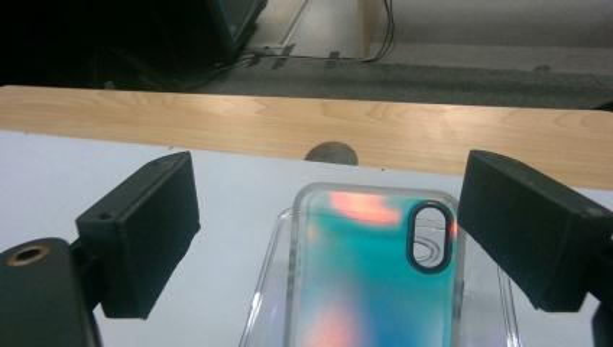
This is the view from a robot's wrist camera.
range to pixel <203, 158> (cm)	29.1
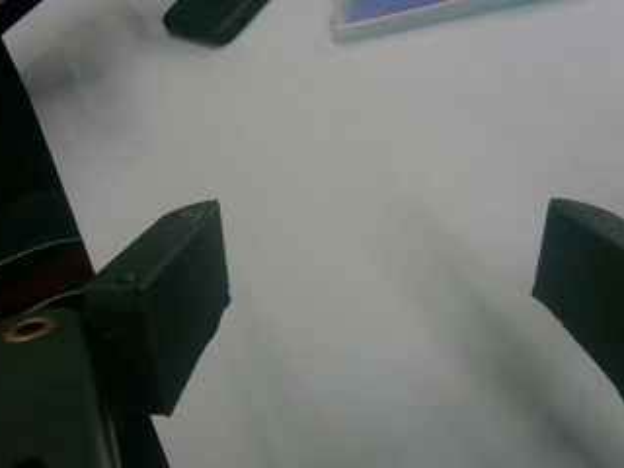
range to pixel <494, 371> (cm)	12.8
